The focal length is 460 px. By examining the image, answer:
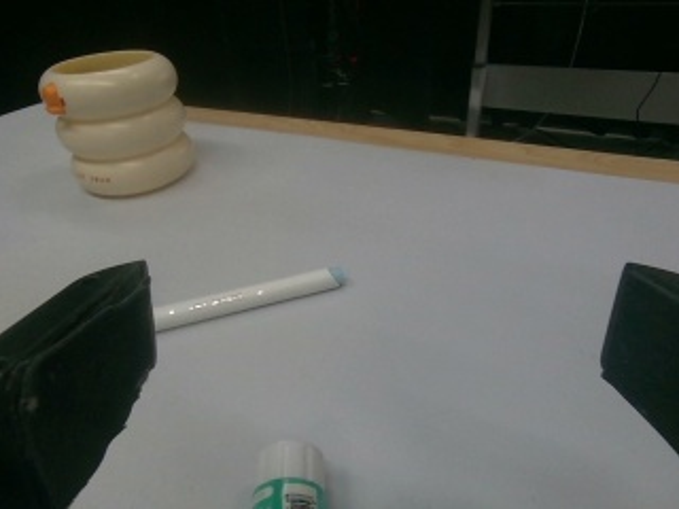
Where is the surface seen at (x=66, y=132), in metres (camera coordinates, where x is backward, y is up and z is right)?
(-0.347, 0.094, -0.210)

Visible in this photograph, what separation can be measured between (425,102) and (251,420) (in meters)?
1.81

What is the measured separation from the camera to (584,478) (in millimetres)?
171

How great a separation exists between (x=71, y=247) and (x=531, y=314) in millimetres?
302

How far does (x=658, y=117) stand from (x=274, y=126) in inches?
54.88

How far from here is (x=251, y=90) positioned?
1637mm

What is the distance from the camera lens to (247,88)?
64.27 inches

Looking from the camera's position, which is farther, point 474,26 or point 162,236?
point 474,26

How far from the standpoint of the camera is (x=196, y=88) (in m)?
1.58

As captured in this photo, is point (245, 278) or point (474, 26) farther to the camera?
point (474, 26)

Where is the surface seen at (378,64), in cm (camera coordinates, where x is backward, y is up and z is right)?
(-186.5, 76.9, 15.7)

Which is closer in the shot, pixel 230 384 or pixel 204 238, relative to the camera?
pixel 230 384

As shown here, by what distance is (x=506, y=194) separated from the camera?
350 millimetres

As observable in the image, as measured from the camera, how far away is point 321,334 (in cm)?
23.9

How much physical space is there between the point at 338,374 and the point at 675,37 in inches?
69.38

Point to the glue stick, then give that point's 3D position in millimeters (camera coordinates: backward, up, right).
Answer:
(291, 478), at (-150, -73, -16)

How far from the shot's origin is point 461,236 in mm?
305

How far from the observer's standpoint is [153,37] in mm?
1406
